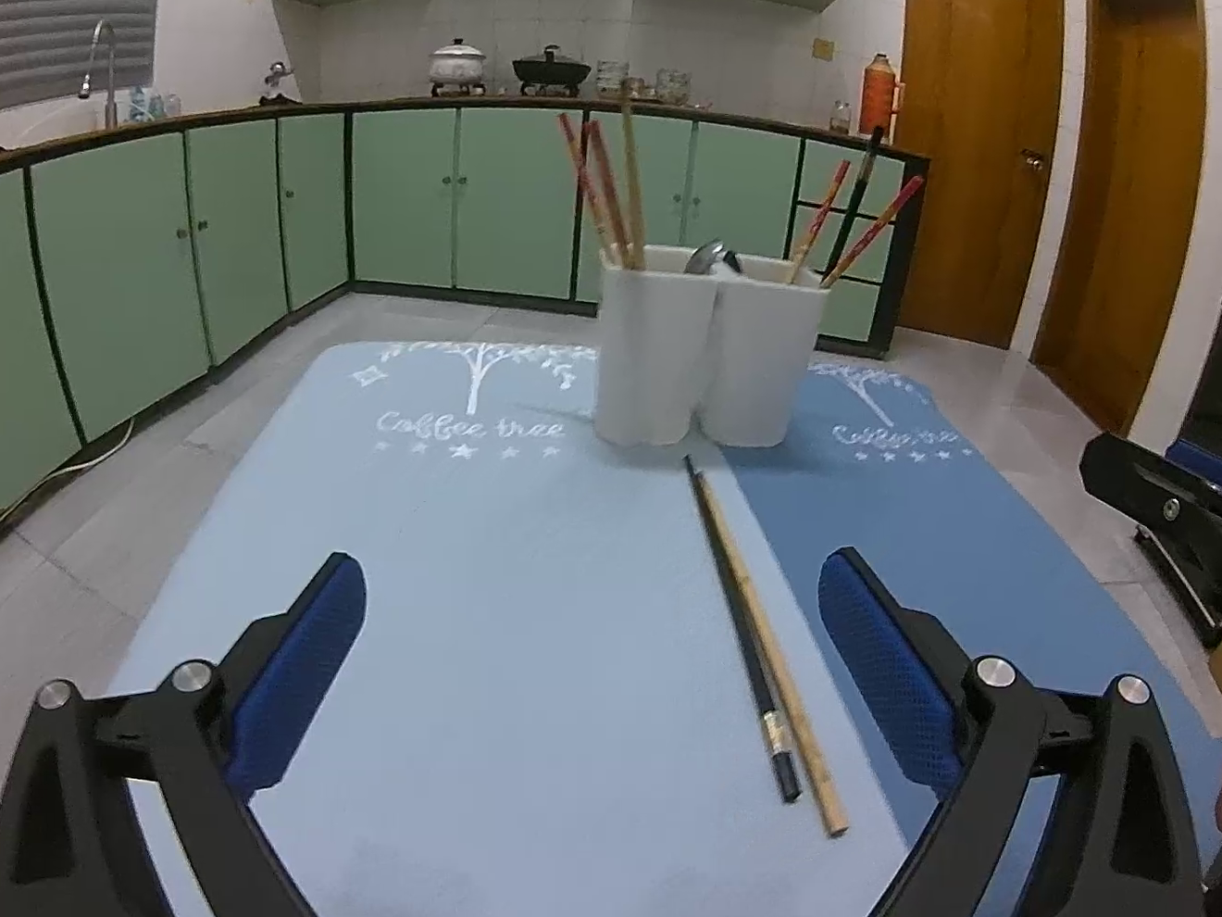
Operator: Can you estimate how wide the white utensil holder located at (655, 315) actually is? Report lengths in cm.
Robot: 7.0 cm
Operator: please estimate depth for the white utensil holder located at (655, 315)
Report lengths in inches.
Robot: 13.5 in
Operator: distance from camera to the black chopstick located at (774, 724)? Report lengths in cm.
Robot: 19.6 cm
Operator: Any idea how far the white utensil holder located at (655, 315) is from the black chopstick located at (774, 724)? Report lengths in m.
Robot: 0.237 m
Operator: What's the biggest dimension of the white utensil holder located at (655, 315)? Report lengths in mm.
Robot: 139 mm
